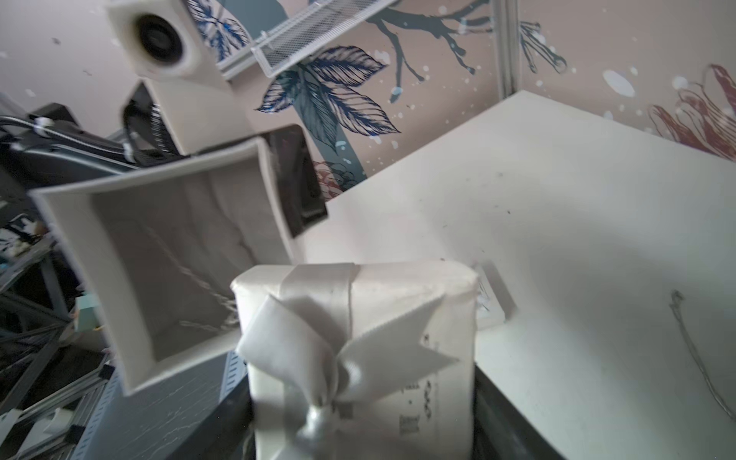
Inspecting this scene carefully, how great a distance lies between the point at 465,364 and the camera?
7.8 cm

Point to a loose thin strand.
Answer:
(700, 359)

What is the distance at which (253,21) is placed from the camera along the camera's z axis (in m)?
0.53

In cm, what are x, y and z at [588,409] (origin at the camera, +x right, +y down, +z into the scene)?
(22.6, 17.3, 26.2)

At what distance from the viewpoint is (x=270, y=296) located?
0.245 ft

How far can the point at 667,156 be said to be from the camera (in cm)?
39.5

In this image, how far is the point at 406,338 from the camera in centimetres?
7.5

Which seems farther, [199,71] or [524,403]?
[524,403]

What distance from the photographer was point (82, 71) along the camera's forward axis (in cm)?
51.3

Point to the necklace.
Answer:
[194, 278]

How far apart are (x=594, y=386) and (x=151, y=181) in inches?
15.91

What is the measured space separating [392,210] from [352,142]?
247 mm

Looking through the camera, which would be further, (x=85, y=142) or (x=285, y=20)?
(x=285, y=20)

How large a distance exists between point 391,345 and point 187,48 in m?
0.17

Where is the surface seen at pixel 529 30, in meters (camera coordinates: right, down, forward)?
(0.380, -0.425, 0.599)

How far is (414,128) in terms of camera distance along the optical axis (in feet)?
2.43

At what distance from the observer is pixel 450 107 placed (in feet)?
2.40

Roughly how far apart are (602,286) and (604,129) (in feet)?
1.04
